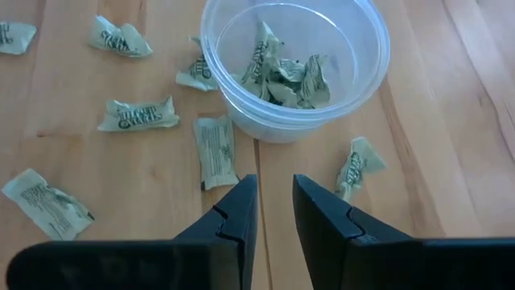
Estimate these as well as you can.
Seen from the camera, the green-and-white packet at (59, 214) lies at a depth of 17.6 cm.
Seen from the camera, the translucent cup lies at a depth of 18.0 cm.
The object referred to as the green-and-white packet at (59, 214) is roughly 5.7 cm long.
